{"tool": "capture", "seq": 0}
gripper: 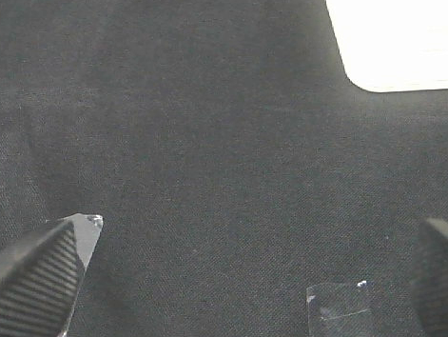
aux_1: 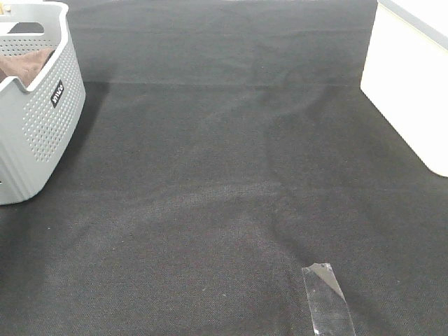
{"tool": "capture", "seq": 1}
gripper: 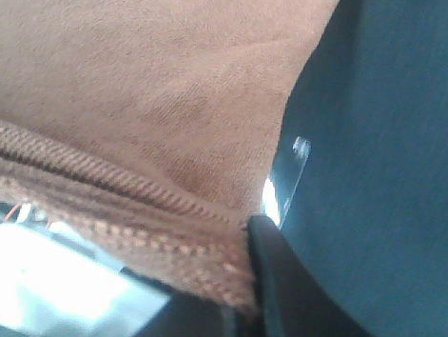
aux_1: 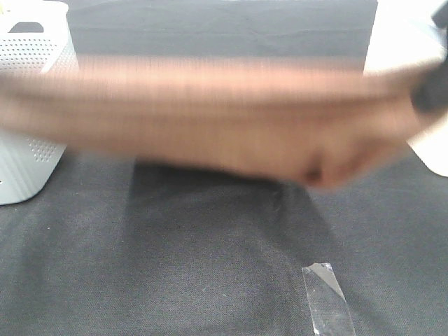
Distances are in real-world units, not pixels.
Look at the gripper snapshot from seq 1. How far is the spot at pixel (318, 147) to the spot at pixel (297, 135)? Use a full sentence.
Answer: The spot at pixel (318, 147) and the spot at pixel (297, 135) sit about 20 millimeters from each other.
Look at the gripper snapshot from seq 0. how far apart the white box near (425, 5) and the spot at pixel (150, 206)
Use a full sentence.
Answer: A straight line from the white box near (425, 5) to the spot at pixel (150, 206) would be 286 millimeters long.
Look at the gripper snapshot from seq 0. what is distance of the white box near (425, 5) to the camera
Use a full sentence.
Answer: The white box near (425, 5) sits 384 millimeters from the camera.
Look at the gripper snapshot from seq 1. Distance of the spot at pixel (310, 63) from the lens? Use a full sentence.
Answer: The camera's distance to the spot at pixel (310, 63) comes out to 372 millimeters.
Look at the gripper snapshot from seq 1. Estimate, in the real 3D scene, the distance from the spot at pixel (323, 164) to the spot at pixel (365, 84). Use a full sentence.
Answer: Measured point to point, the spot at pixel (323, 164) and the spot at pixel (365, 84) are 71 millimeters apart.
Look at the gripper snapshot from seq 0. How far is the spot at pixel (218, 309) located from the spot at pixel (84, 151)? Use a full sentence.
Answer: The spot at pixel (84, 151) lies at a distance from the spot at pixel (218, 309) of about 191 millimeters.
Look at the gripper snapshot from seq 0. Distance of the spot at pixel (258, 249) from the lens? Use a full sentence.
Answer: The depth of the spot at pixel (258, 249) is 386 millimeters.
